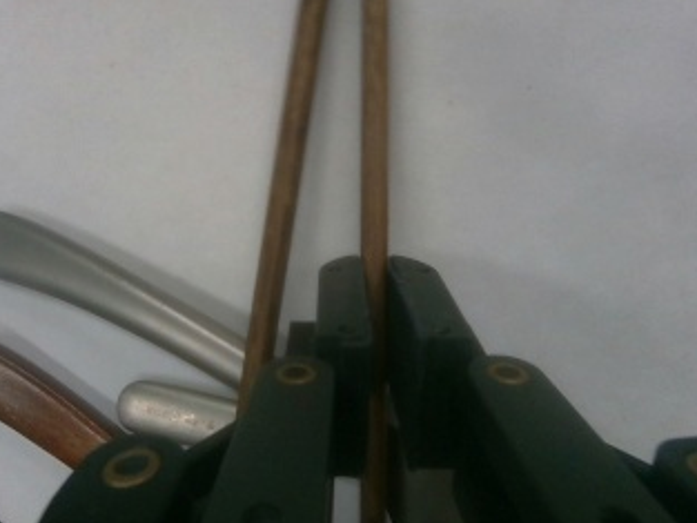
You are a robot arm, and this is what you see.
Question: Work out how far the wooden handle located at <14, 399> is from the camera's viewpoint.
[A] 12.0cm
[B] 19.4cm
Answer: A

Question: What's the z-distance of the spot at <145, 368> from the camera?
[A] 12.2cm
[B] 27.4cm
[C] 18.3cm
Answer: A

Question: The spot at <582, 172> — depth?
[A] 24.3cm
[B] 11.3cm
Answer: B

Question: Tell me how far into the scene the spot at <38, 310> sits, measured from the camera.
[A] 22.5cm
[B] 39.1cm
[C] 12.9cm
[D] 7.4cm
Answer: C

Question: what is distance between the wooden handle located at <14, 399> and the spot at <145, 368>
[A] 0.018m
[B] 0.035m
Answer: B

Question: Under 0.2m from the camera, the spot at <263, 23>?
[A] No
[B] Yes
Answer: B

